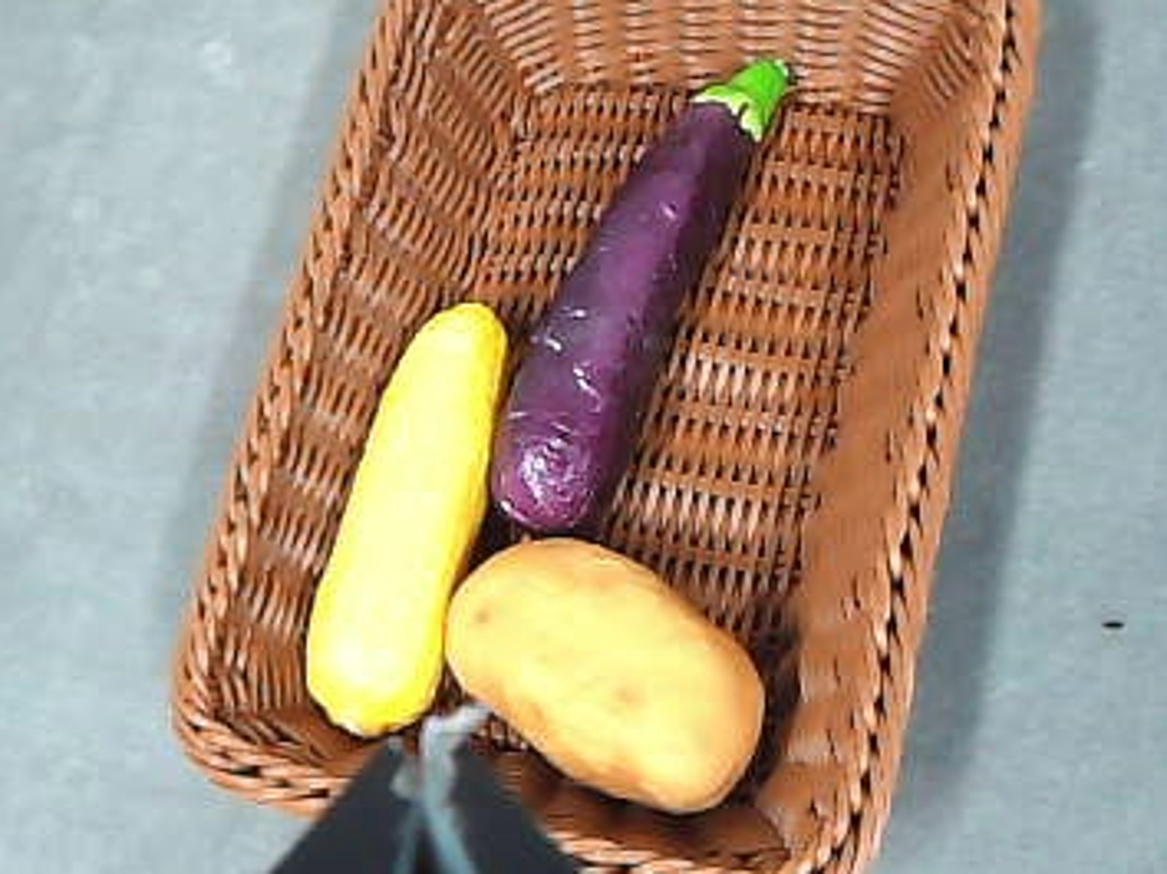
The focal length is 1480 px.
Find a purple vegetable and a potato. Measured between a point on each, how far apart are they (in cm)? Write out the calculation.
Purple vegetable: pixel (601, 341), depth ~ 41.9 cm
Potato: pixel (595, 657), depth ~ 37.7 cm
Gap in the image plane ~ 8.5 cm
Depth gap = 41.9 - 37.7 = 4.2 cm
Straight-line distance = sqrt(gap in the image plane**2 + depth gap**2) = sqrt(8.5**2 + 4.2**2) = 9.5 cm
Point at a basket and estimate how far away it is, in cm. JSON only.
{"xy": [552, 28], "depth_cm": 48.6}
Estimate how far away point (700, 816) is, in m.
0.406
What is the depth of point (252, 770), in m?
0.394
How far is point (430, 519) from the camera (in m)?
0.417
